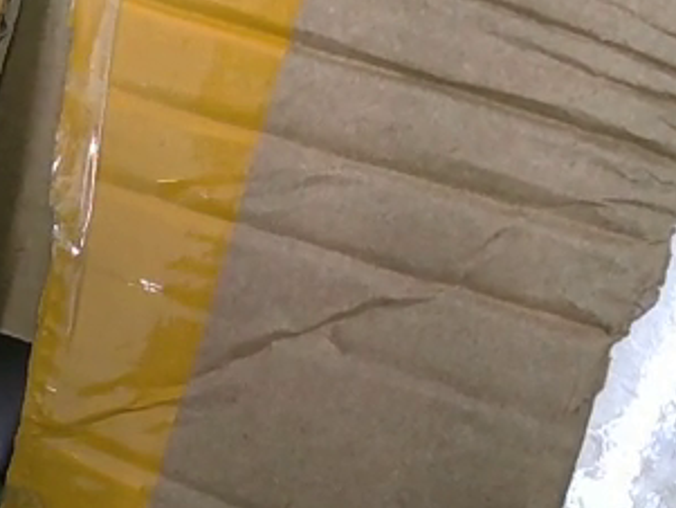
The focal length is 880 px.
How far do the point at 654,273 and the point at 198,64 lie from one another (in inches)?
2.47

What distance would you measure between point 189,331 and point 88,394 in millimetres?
16

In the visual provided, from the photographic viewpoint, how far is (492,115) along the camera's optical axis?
0.11 meters

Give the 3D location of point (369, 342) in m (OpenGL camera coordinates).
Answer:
(0.004, -0.011, -0.111)

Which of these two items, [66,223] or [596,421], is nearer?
[66,223]

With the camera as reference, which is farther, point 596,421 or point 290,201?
point 596,421

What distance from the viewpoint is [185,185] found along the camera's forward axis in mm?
115

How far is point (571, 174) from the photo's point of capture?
0.11 meters

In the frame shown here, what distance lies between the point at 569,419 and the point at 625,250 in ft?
0.07

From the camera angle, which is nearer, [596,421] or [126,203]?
[126,203]

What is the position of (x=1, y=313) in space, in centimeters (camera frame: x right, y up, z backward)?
(-4.8, -0.8, -12.1)

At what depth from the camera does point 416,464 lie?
10.8cm

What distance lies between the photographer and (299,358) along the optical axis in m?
0.11

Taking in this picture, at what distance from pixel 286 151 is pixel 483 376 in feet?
0.12

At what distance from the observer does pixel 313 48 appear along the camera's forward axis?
4.54 inches

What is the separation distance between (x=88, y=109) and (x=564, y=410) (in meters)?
0.07

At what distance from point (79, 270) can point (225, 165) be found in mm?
24

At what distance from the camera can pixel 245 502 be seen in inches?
4.28

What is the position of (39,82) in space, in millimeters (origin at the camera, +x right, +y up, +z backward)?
(-42, 24, -125)

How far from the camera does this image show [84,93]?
11.6 cm

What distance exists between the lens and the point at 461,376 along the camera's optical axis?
11.0cm
